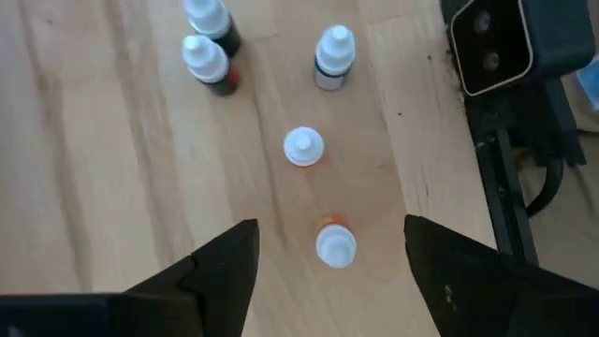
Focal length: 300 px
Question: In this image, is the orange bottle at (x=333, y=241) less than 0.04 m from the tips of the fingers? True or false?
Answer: True.

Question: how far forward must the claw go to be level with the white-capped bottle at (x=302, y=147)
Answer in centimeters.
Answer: Approximately 2.2 cm.

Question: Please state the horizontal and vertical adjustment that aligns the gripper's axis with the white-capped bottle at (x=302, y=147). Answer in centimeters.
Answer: Left by 1.0 cm, then up by 2.3 cm.

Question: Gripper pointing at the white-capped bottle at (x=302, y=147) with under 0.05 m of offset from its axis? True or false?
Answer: True.

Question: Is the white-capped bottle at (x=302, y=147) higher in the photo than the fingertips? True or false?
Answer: True.

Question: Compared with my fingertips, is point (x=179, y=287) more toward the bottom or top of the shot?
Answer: Bottom.

